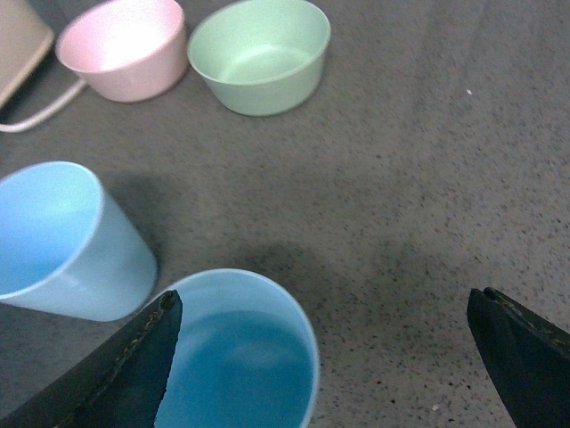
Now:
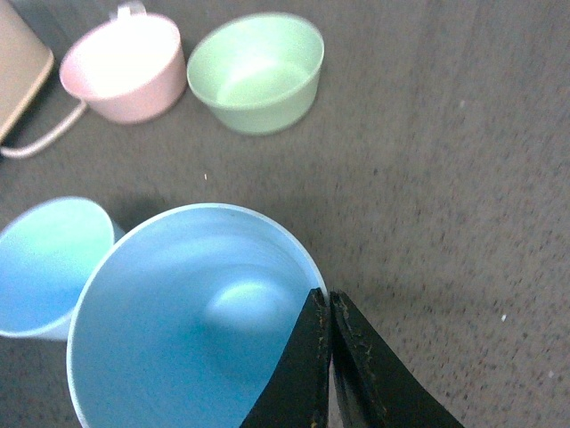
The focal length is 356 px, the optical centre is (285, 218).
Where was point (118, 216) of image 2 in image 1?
[111, 191]
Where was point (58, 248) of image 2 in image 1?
[44, 217]
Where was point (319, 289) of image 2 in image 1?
on the gripper
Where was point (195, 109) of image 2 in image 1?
[195, 89]
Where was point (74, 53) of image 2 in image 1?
[73, 29]
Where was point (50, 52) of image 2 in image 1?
[48, 29]
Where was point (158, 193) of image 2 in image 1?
[153, 171]
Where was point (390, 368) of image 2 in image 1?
on the gripper
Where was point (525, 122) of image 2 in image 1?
[533, 112]
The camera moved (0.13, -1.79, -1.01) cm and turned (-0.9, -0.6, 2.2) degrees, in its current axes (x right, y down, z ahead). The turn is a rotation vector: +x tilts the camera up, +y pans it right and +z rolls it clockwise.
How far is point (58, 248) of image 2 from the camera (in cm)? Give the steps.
In image 1: (44, 217)
Lens distortion: small
Corrected for the turn = (44, 217) rotated by (0.9, 0.6, -2.2) degrees = (49, 221)
Disparity in y = 221 - 248 = -27 px
Pixels from centre = 221 - 218 = 3 px
Depth = (focal length × move down - pixels from centre × move ahead) / disparity = (356 × (-1.79) - 3 × (-1.01)) / (-27) = (-637.24 - (-3.03)) / (-27) = -634.21 / (-27) = 23.5 cm
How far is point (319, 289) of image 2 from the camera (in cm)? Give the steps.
In image 1: it moves with the camera, so can't triangulate
Depth by eye ≈ 9.6 cm
